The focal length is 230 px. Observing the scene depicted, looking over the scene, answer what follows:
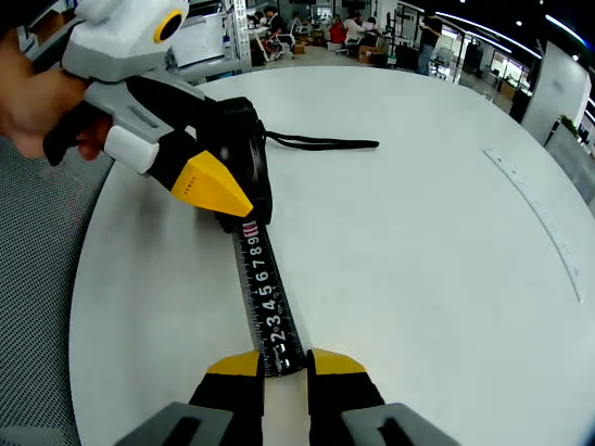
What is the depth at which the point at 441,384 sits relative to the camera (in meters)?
0.10

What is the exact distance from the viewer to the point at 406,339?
121 millimetres

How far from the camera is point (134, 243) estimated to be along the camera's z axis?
0.17 meters

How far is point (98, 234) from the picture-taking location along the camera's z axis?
176 millimetres

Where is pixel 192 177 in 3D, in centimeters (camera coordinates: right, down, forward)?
(-5.7, -2.6, 11.5)

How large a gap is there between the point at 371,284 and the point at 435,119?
35.2 cm

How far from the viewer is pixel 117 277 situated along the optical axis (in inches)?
5.79

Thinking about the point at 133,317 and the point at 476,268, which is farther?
the point at 476,268

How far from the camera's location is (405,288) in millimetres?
143

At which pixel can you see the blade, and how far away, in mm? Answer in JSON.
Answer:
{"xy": [265, 296], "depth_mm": 126}

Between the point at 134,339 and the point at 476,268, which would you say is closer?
the point at 134,339

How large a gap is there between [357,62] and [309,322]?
4458 mm

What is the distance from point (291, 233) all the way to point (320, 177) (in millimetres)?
71

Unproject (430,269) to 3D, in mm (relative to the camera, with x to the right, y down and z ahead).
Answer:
(102, 33, 151)

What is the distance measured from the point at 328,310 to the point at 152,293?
0.13 metres

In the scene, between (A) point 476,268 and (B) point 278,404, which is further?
(A) point 476,268

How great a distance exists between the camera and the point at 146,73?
0.12 m

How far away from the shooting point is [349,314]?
0.13 metres
